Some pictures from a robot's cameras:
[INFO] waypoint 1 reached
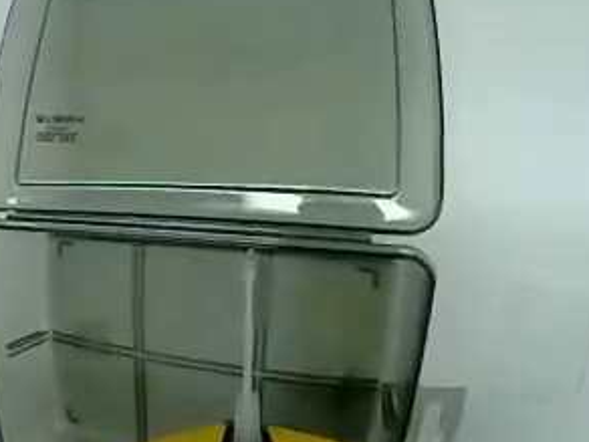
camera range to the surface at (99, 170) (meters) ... 0.14
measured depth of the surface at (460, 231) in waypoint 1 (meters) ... 0.15
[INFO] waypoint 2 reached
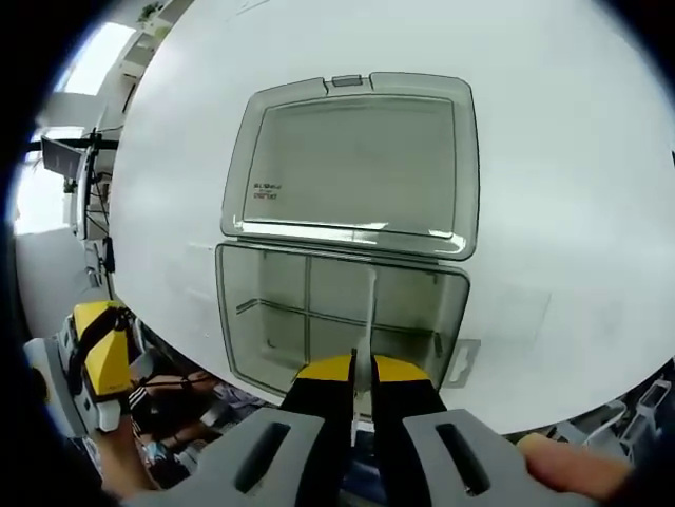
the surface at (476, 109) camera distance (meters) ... 0.12
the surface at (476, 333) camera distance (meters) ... 0.15
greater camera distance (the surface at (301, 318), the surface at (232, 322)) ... surface at (301, 318)
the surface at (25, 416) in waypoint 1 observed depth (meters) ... 0.15
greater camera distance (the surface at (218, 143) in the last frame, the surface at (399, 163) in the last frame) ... surface at (218, 143) in the last frame
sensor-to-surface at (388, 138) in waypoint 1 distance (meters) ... 0.13
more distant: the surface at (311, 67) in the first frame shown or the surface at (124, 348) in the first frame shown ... surface at (124, 348) in the first frame shown
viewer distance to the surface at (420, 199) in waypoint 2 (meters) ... 0.13
